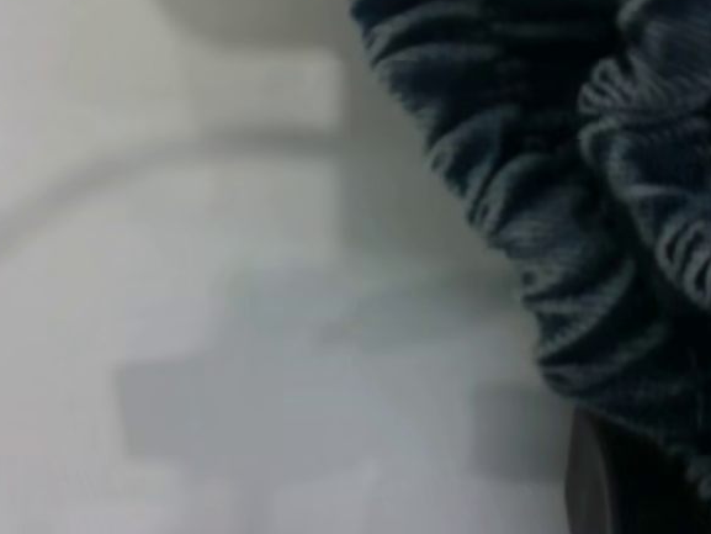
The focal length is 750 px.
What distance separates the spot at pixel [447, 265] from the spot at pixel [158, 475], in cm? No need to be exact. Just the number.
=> 6
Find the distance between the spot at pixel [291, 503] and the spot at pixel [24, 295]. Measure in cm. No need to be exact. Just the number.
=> 6
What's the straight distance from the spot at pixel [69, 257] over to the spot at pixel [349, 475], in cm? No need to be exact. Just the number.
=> 6
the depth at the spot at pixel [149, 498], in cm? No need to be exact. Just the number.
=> 14
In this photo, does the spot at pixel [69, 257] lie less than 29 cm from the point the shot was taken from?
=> Yes
